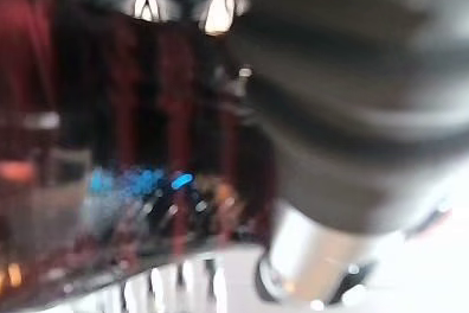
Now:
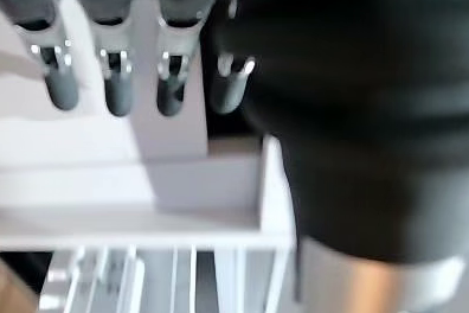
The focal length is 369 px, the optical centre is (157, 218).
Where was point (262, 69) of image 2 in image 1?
on the gripper
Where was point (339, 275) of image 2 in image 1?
on the gripper
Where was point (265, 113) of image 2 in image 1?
on the gripper
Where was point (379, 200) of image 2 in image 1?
on the gripper
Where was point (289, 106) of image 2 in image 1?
on the gripper
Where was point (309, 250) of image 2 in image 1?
on the gripper
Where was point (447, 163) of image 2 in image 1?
on the gripper
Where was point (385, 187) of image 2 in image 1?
on the gripper
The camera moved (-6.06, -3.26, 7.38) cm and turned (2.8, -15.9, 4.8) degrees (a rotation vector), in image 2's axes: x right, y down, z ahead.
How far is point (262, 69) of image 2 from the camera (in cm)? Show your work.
Match in image 1: it moves with the camera, so can't triangulate
Depth ≈ 6.4 cm
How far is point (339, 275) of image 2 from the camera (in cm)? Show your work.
Match in image 1: it moves with the camera, so can't triangulate
Depth ≈ 8.0 cm
